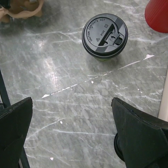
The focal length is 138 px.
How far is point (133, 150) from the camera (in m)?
0.09
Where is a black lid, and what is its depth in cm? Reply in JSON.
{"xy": [104, 34], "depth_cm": 26.6}
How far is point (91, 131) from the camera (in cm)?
37.4
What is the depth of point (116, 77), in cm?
37.0
